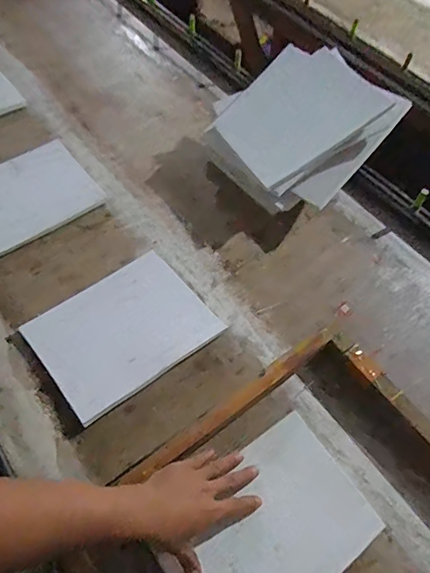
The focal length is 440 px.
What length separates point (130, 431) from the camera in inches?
26.41

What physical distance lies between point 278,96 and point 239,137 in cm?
11.5

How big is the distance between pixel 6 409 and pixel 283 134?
664 mm

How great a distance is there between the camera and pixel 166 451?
0.60m

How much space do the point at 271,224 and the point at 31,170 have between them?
1.612 feet

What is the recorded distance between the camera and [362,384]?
0.71 metres

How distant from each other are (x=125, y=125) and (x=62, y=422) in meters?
0.64

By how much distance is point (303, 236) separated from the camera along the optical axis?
33.88 inches

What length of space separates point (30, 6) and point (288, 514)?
4.527 ft

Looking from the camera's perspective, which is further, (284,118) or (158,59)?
(158,59)

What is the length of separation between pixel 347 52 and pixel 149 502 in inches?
43.60

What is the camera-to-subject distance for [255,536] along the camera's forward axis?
0.58 m

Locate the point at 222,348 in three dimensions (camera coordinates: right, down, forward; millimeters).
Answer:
(13, 102, 730)

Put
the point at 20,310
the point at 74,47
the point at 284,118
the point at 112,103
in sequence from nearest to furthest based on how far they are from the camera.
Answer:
the point at 20,310 → the point at 284,118 → the point at 112,103 → the point at 74,47

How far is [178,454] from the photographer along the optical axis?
0.60m

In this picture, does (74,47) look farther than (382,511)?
Yes

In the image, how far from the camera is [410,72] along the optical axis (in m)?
1.10

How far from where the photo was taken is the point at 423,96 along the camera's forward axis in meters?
1.07

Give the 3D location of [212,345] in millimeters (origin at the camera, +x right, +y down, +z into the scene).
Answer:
(-4, 97, 729)

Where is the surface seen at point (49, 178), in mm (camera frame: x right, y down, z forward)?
(-327, -213, 875)

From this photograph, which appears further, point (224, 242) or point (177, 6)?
point (177, 6)

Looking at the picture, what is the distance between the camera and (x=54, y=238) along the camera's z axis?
2.687 ft

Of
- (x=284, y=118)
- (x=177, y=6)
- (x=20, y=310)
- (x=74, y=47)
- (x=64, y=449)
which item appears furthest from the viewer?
(x=177, y=6)
